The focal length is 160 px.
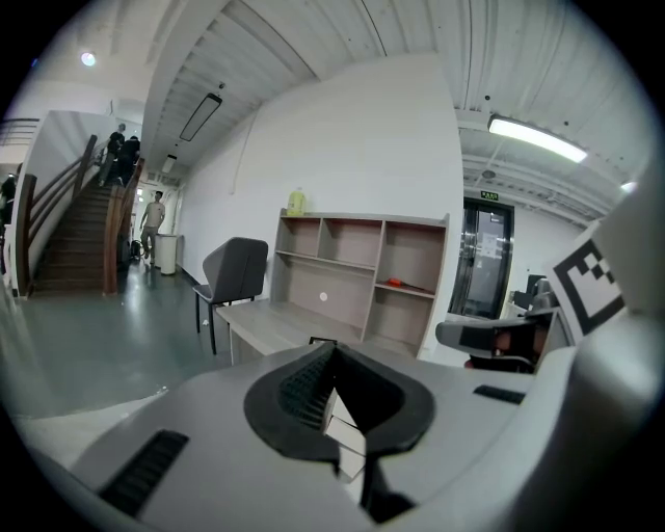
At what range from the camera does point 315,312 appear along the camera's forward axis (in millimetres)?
933

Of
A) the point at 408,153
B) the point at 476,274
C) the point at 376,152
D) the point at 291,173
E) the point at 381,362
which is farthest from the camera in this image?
the point at 476,274

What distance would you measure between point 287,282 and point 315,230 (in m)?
0.399

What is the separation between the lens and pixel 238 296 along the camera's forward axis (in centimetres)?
92.6

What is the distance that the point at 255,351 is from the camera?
2.743 ft

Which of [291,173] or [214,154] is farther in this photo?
[214,154]

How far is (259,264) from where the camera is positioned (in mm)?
996

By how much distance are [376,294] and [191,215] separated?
11.084 ft

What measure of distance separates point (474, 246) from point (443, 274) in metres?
2.998

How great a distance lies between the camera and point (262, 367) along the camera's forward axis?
67 millimetres

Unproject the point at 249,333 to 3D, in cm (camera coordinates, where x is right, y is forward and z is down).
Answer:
(-34.3, 58.6, 28.1)

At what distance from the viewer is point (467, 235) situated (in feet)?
8.346

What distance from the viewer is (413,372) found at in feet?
0.206

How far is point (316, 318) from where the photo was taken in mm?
849

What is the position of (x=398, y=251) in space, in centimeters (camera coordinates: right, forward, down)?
(32.1, 72.1, -6.8)

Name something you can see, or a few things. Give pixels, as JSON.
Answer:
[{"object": "ceiling strip light", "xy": [537, 138]}, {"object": "staircase", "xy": [73, 239]}]

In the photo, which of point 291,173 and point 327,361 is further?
point 291,173

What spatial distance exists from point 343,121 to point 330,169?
408mm
